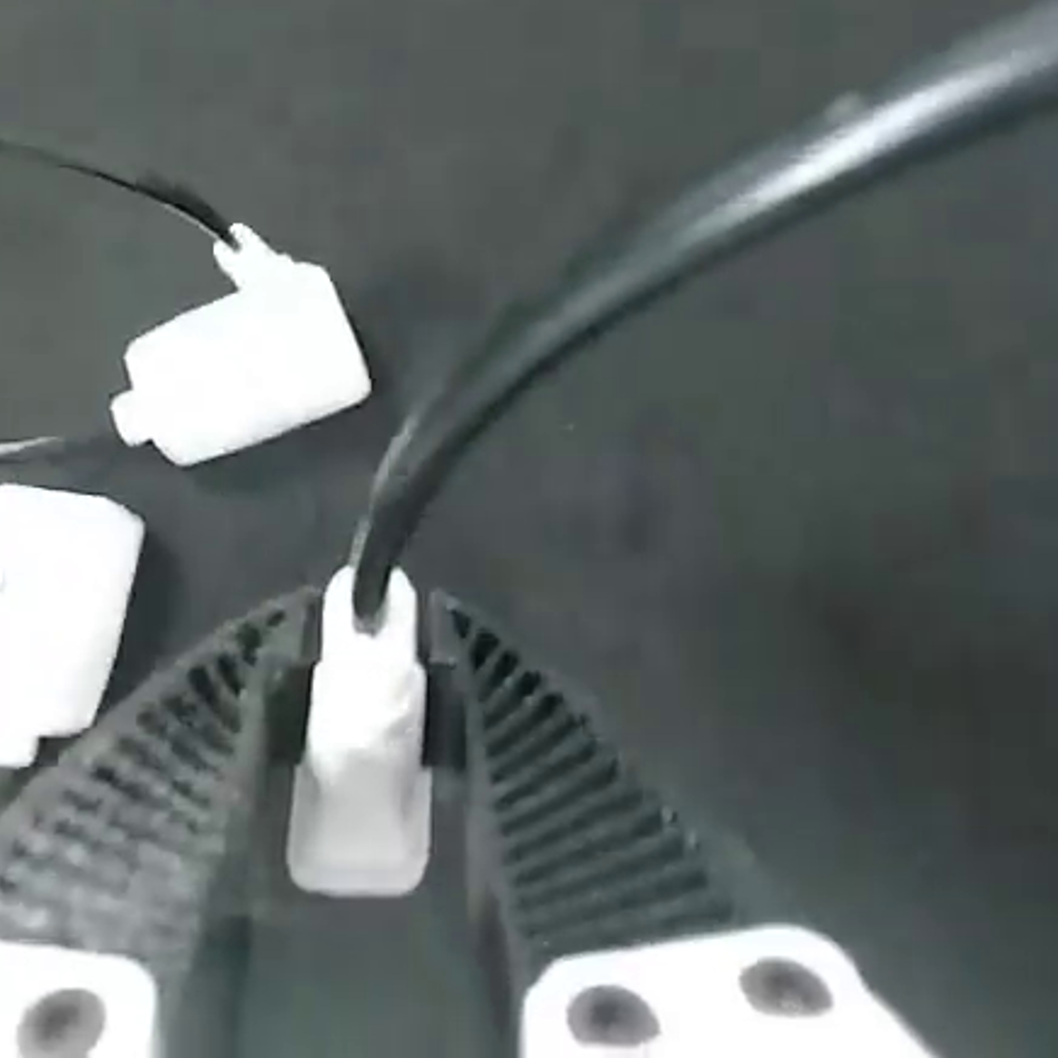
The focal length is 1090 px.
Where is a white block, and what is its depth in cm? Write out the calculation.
Position in the image: (42, 586)
Edge pixels: (4, 766), (68, 494)
Span in the image = sqrt((68 - 4)**2 + (766 - 494)**2) = 279 px
Actual span ~ 5.8 cm
Distance = focal length * actual span / span in the image = 1090 * 5.8 / 279 = 22.7 cm
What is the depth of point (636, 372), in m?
0.254
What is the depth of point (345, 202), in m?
0.280
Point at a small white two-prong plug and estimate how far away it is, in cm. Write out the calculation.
Position in the image: (367, 748)
Edge pixels: (306, 731), (423, 731)
Span in the image = 423 - 306 = 117 px
Actual span ~ 1.3 cm
Distance = focal length * actual span / span in the image = 1090 * 1.3 / 117 = 12.1 cm
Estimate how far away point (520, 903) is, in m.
0.085
